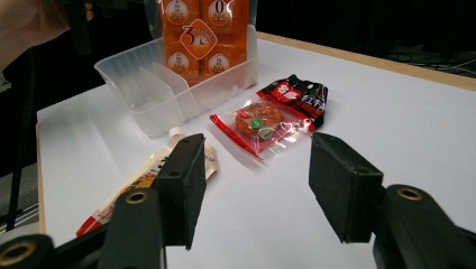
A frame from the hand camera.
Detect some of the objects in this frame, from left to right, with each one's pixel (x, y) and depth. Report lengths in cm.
1. clear plastic bin: [158, 100], 42.8 cm
2. orange plastic package: [203, 39], 39.5 cm
3. red black snack package: [307, 100], 33.5 cm

